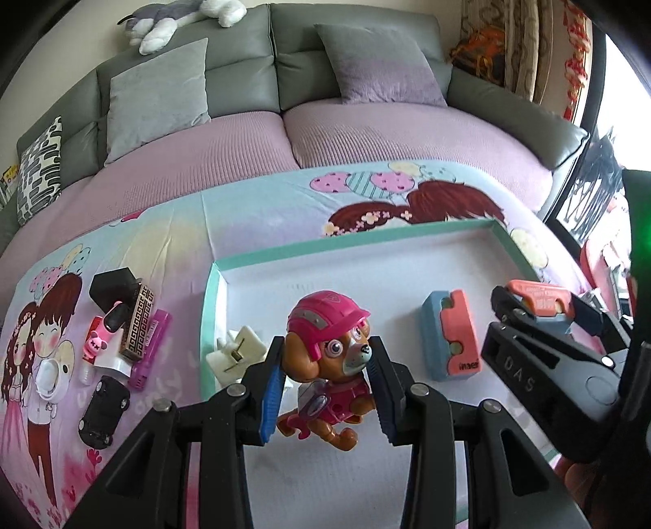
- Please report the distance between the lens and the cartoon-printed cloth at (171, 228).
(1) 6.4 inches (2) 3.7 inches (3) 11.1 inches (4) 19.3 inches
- 3
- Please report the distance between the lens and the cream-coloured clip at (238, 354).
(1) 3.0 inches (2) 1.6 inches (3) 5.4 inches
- 3
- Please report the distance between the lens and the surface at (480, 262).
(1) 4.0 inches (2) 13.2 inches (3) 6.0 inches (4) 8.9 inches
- 4
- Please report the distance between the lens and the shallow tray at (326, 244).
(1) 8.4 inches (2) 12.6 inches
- 1
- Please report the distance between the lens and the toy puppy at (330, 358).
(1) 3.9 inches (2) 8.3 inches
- 1
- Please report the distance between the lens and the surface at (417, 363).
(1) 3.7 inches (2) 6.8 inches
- 2
